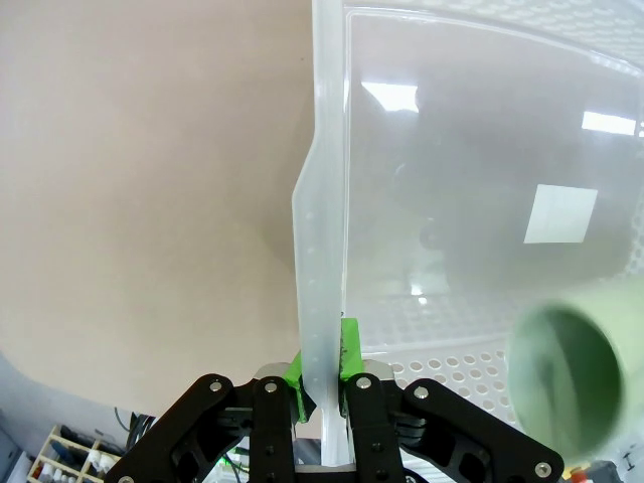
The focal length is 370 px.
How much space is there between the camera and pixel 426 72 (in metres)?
0.160

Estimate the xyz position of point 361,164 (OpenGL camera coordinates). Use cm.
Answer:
(2.1, 4.2, -18.5)

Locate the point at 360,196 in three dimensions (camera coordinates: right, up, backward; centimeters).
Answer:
(2.1, 2.7, -19.4)

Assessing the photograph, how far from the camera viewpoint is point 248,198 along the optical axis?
20.2 centimetres

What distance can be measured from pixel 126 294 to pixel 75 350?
4.78 inches

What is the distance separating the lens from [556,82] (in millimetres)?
156

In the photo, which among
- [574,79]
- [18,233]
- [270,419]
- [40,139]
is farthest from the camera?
[18,233]

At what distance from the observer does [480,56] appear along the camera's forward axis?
0.154 m

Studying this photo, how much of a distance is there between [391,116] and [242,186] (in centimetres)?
9.0

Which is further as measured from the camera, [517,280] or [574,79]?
[517,280]

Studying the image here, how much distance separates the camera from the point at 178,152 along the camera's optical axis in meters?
0.190

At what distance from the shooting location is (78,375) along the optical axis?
310 mm

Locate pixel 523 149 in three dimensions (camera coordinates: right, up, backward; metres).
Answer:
(0.113, 0.054, -0.177)

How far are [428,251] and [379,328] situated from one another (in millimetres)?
64

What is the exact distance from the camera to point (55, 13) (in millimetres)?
145

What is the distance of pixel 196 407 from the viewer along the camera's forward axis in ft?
0.298

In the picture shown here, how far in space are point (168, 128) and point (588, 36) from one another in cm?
24.3

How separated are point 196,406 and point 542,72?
0.707ft

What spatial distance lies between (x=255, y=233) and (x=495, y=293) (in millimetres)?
162

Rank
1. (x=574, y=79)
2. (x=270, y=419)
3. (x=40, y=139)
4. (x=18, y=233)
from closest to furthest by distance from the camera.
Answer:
(x=270, y=419), (x=574, y=79), (x=40, y=139), (x=18, y=233)

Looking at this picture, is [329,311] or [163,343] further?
[163,343]

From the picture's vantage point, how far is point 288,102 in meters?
0.175

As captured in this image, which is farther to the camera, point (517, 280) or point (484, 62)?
point (517, 280)
